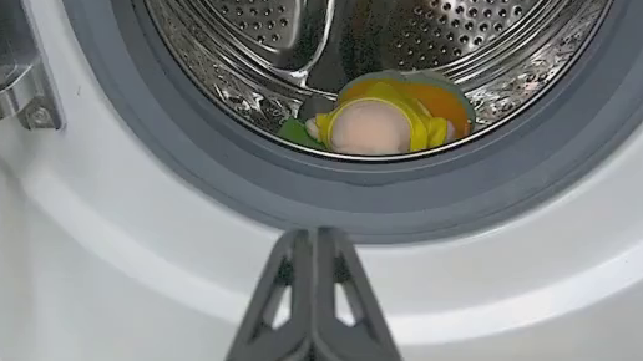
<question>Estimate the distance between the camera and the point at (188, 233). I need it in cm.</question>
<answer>42.6</answer>
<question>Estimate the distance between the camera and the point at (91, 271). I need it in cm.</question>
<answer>42.6</answer>
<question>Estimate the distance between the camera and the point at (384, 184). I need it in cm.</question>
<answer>44.7</answer>
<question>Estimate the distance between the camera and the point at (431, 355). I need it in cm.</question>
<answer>44.6</answer>
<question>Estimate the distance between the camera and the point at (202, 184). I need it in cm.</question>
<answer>39.9</answer>
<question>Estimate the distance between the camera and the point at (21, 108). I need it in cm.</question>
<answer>37.0</answer>
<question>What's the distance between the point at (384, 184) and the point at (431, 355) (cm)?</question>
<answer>13.2</answer>
